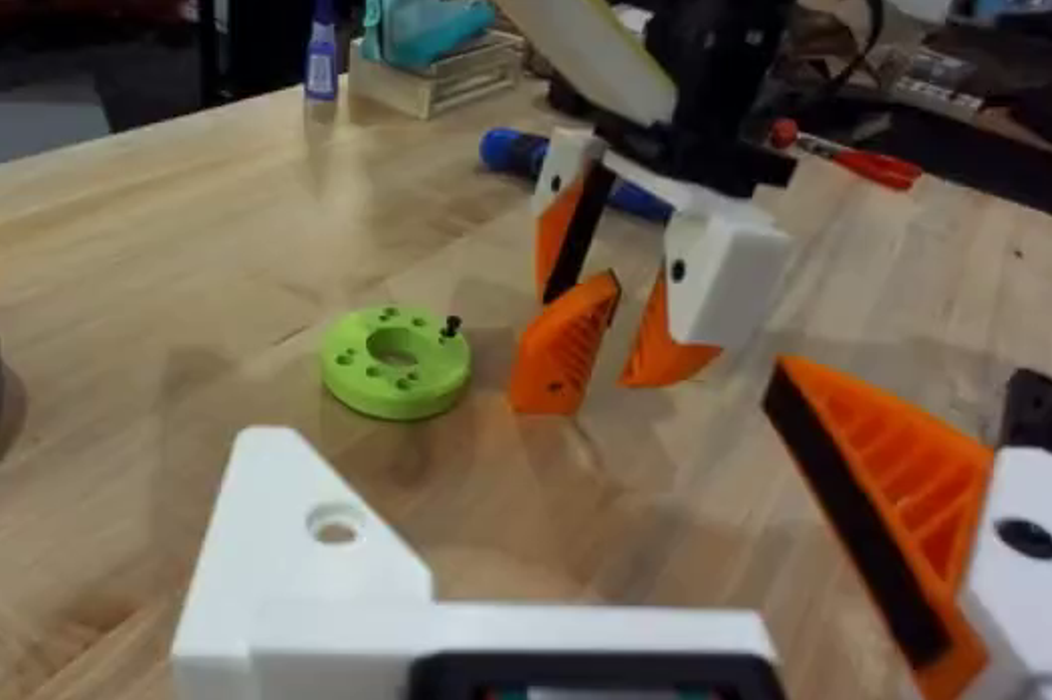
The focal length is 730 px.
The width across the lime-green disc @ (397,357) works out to 0.084 m.
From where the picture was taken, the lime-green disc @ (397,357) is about 0.448 m away.
